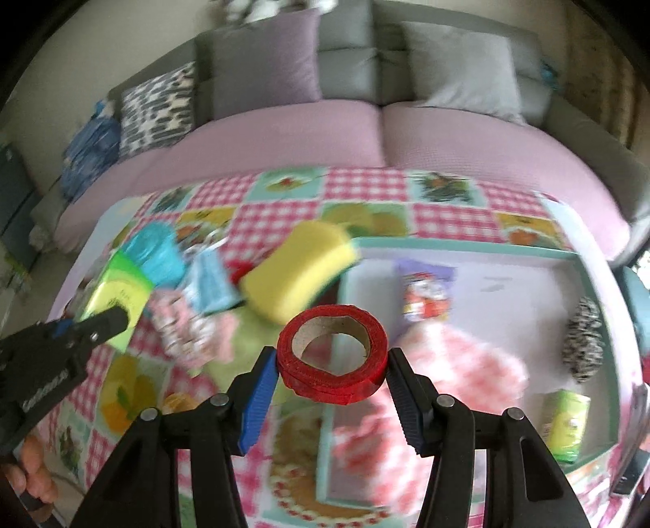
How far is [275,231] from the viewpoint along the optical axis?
11.73 inches

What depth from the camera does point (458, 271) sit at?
0.229 m

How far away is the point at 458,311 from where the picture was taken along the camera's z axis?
0.205 metres

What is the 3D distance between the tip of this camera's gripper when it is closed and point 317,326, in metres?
0.017

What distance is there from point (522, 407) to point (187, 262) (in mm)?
342

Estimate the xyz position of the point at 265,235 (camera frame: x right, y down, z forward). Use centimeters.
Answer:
(-7.9, -6.3, 29.6)

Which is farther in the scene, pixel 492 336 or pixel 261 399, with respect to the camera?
pixel 492 336

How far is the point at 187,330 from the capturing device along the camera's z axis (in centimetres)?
18.4

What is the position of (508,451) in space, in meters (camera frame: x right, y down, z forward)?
(0.053, 0.049, 0.047)

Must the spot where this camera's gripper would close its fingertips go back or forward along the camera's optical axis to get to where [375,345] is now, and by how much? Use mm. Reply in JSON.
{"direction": "back", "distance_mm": 21}

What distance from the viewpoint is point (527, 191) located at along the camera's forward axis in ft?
0.997

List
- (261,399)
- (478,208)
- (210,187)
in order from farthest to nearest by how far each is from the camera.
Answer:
(210,187)
(478,208)
(261,399)

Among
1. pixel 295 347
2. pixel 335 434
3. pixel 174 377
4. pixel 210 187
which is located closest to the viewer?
pixel 295 347

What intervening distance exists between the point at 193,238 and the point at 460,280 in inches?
13.48

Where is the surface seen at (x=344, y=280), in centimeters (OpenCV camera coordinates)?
(1.3, -0.5, 21.0)

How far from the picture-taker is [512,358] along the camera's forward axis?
15.2 centimetres

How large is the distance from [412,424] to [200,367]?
0.655 feet

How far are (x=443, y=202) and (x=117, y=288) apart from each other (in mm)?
362

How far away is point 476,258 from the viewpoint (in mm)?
226

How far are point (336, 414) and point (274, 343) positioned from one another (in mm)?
84

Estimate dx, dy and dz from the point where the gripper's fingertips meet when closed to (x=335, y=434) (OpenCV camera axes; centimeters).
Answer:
(0.3, 6.4, 1.9)

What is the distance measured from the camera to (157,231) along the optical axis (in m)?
0.202

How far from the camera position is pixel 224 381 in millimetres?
193

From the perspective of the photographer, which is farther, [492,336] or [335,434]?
[492,336]

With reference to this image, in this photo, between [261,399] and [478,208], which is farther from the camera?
[478,208]

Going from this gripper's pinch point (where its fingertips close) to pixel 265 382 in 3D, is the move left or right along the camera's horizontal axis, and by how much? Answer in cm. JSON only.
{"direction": "left", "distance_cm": 2.7}

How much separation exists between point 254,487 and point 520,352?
0.255m
